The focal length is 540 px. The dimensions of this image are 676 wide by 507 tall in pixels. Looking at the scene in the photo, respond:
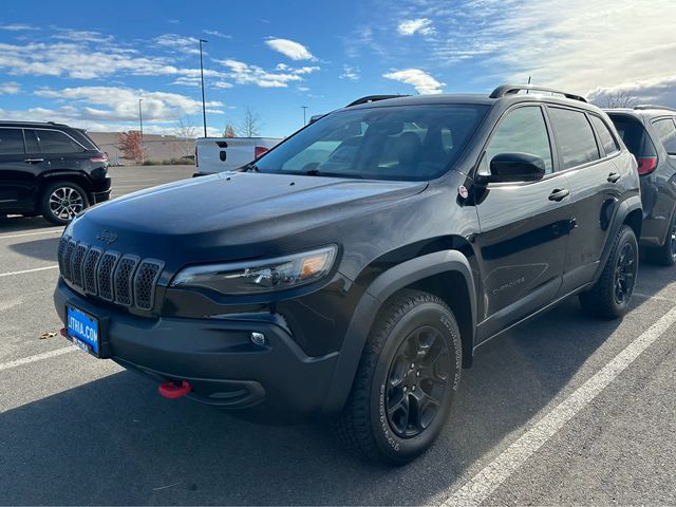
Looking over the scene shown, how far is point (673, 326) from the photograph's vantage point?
173 inches

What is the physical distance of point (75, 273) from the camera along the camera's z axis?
259cm

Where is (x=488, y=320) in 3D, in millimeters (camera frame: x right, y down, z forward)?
(842, 375, 3006)

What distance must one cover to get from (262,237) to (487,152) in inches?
61.4

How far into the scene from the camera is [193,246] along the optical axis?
2.11m

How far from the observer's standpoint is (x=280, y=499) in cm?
236

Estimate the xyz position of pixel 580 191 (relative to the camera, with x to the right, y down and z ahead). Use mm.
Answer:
(1693, -432, 3754)

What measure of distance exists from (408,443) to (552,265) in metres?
1.64

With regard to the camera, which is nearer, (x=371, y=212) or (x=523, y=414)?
(x=371, y=212)

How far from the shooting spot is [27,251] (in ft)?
24.1

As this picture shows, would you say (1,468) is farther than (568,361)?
No

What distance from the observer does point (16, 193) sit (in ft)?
29.3

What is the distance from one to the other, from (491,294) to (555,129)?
1473 millimetres

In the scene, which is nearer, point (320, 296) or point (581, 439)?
point (320, 296)

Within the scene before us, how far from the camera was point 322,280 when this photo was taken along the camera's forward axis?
2107 mm

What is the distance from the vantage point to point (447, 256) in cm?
258

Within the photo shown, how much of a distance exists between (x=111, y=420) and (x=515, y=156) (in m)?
2.65

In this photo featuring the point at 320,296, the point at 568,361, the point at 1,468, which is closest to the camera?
the point at 320,296

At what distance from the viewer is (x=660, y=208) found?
5.79m

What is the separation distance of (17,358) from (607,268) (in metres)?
4.50

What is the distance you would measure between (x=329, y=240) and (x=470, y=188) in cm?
103

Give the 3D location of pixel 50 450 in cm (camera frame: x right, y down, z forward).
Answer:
(-146, 100, 272)

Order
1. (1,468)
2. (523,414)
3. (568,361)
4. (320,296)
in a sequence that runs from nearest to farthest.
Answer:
(320,296), (1,468), (523,414), (568,361)
